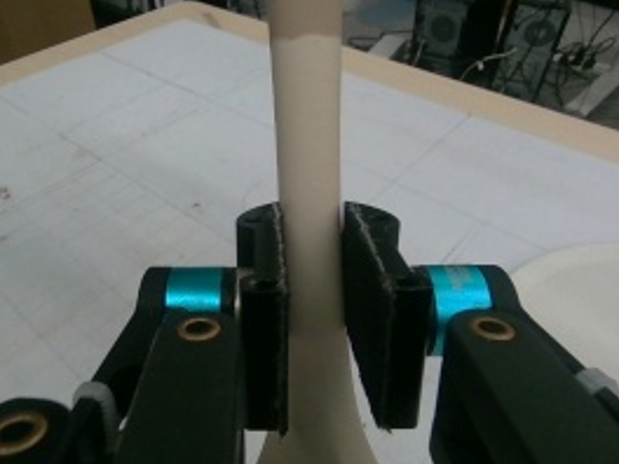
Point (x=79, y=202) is 0 cm above the table.
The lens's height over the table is 23 cm.
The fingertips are 15 cm off the table.
